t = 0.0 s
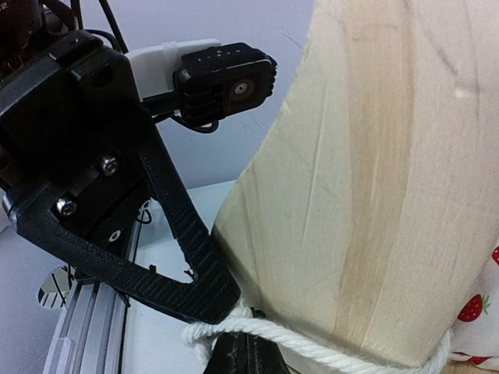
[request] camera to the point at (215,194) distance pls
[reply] The point at (215,194) sits about 54.4 cm away.
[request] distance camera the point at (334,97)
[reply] Depth: 4.4 cm.
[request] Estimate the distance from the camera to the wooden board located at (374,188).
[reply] 4.4 cm from the camera.
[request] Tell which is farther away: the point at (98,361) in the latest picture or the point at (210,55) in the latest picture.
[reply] I think the point at (98,361) in the latest picture.
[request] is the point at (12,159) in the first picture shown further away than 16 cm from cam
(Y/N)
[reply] N
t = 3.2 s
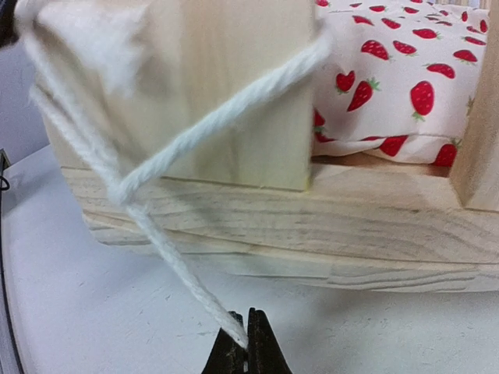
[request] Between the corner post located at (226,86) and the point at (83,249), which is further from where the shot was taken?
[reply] Probably the point at (83,249).
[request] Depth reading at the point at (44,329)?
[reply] That's 14.9 cm.
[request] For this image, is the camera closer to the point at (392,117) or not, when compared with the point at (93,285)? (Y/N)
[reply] Y
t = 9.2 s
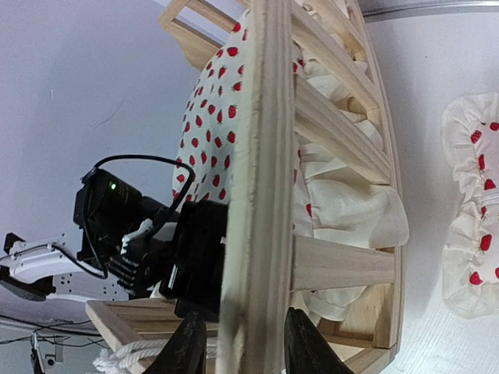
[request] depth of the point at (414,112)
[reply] 32.8 cm, roughly.
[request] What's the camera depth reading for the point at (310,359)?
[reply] The depth is 6.3 cm.
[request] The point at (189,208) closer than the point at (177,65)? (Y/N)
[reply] Y
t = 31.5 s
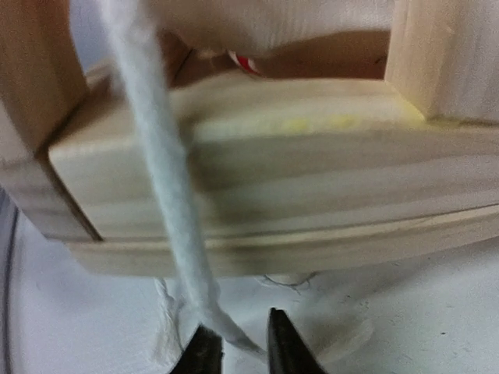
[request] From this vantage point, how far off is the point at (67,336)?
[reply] I'd say 12.3 cm.
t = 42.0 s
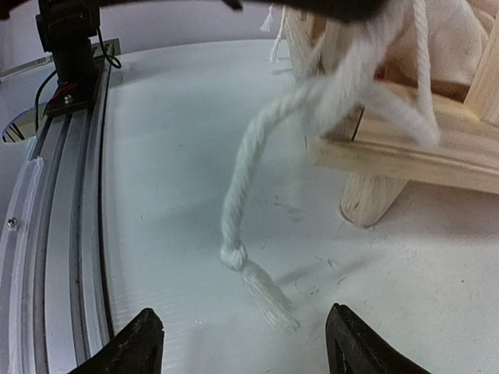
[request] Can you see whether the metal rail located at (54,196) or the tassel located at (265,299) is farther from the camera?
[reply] That's the metal rail.
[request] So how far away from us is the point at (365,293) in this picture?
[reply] I'd estimate 15.9 cm.
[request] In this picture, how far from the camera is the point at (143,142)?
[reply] The camera is 26.2 cm from the point at (143,142).
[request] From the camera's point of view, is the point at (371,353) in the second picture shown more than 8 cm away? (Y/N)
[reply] Y
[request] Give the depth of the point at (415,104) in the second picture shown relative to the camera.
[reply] Estimated at 10.5 cm.
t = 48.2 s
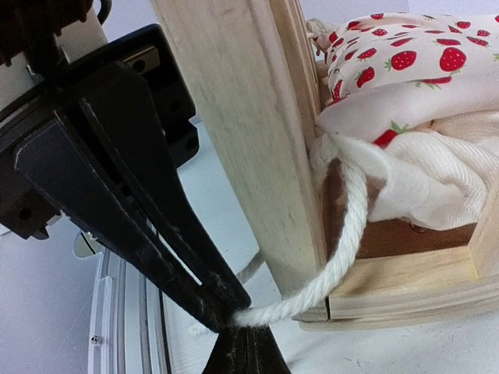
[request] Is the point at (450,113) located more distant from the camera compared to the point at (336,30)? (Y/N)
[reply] N
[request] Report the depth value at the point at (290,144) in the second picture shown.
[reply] Estimated at 6.4 cm.
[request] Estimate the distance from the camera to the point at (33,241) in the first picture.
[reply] Roughly 6.7 cm from the viewpoint.
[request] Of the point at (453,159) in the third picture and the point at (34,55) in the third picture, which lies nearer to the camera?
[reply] That's the point at (453,159) in the third picture.
